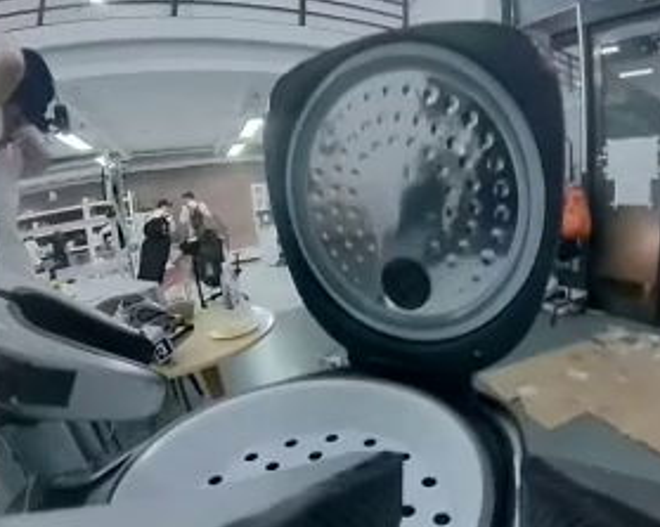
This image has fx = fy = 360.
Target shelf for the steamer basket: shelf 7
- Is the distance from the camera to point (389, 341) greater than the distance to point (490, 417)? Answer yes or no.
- yes
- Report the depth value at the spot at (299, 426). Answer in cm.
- About 30.3 cm from the camera.
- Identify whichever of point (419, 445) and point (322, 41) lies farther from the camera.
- Point (322, 41) sits farther back.
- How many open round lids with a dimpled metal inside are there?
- There is one open lid with a dimpled metal inside.
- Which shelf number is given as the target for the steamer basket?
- The target for the steamer basket is shelf 7.
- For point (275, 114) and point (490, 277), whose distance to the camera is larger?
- Probably point (275, 114).
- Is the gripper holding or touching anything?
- The gripper's fingers are in front of the white perforated tray of the open appliance, but it isn't clear that they are holding or touching anything.
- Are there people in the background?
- Yes, there are people standing in the background.
